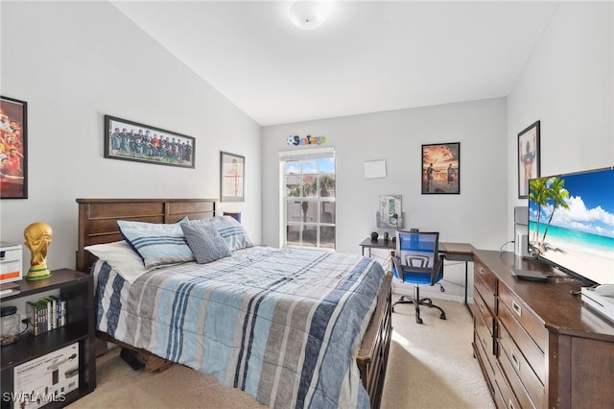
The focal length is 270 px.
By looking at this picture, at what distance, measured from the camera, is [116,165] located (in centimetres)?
243

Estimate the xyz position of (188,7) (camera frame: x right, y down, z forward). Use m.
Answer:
(-0.99, -1.64, 2.22)

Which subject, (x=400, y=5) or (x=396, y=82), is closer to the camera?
(x=400, y=5)

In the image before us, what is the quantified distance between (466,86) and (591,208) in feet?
7.62

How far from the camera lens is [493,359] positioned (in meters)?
1.69

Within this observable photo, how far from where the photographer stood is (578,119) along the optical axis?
65.7 inches

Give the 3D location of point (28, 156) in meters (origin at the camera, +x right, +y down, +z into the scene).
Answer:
(-1.96, -0.33, 1.87)

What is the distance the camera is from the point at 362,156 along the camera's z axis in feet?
12.7

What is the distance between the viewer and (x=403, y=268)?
2893 mm

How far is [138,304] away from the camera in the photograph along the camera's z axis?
1.78 metres

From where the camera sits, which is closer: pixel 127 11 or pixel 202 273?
pixel 202 273

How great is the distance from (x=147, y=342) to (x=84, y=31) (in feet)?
8.11

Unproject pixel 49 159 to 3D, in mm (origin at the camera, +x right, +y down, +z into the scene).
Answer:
(-1924, -333, 1987)

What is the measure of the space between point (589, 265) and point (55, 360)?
3004 millimetres

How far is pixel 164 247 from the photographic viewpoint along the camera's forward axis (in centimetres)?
213

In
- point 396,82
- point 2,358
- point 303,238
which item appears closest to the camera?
point 2,358

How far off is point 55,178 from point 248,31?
1980 mm

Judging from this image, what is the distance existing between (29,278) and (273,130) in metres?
3.42

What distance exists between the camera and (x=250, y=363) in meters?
1.39

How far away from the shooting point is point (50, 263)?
201cm

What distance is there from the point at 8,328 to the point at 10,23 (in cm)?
197

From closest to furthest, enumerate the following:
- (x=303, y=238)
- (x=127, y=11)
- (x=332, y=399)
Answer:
(x=332, y=399) → (x=127, y=11) → (x=303, y=238)

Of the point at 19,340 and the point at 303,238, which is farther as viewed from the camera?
the point at 303,238
